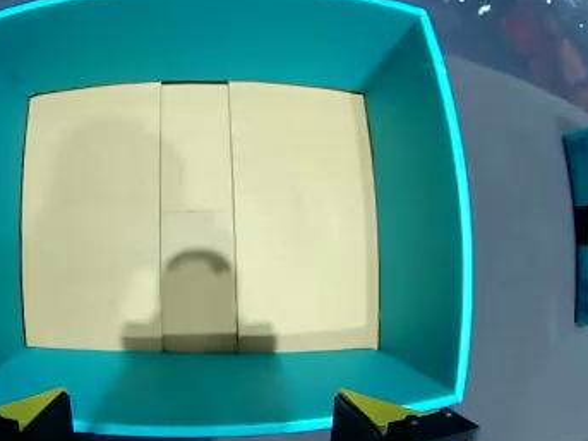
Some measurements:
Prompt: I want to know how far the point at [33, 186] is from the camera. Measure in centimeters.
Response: 28.6 cm

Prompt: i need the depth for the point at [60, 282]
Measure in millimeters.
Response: 284 mm

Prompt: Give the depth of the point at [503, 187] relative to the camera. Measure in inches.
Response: 16.6 in

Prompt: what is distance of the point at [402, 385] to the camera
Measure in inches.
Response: 9.7 in

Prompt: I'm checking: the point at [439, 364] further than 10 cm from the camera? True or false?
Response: True

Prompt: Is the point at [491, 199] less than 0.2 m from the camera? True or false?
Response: False

